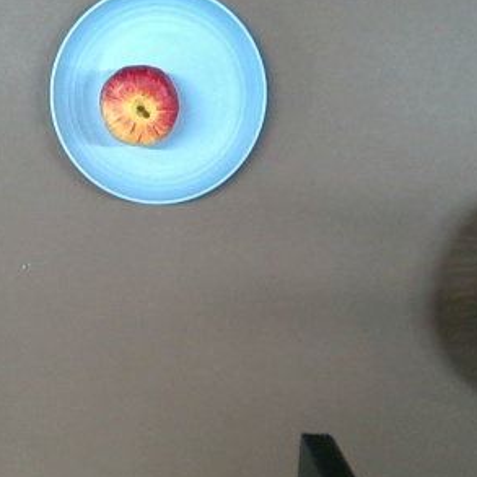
### From this photo, how wide is the apple at [139, 93] (cm)?
I'd say 6.7cm.

### What's the straight distance from the blue plate at [168, 28] over to the apple at [139, 93] (cm)?
It's about 8.7cm.

### Estimate the distance from the camera to the apple at [139, 93]. Measure in cm.
Approximately 53.8cm.

